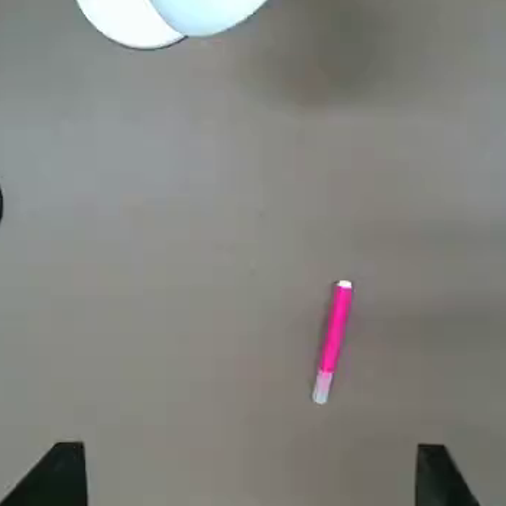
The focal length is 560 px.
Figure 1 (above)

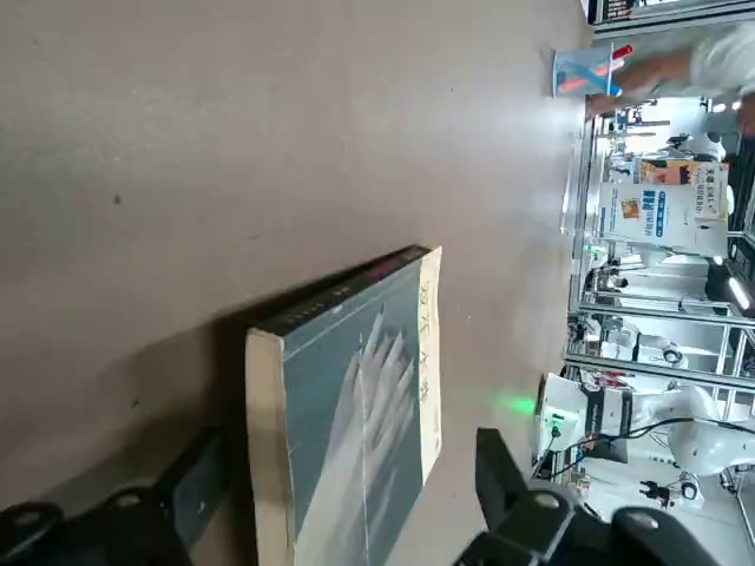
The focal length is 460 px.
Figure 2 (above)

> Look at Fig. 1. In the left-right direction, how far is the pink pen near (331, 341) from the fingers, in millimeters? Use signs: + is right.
50
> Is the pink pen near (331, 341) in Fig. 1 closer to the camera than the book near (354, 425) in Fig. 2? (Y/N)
N
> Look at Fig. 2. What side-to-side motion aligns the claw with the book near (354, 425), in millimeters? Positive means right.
-4
